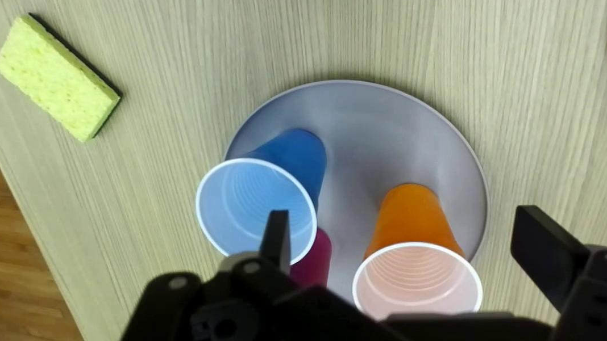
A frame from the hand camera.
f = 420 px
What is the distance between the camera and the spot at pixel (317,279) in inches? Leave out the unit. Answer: 15.7
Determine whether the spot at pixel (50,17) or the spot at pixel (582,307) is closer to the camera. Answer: spot at pixel (582,307)
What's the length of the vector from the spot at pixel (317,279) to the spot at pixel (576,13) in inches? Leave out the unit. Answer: 12.0
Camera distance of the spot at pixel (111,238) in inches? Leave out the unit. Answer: 20.8
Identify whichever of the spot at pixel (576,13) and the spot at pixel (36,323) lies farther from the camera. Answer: spot at pixel (36,323)
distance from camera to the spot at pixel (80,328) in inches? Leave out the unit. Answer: 24.7
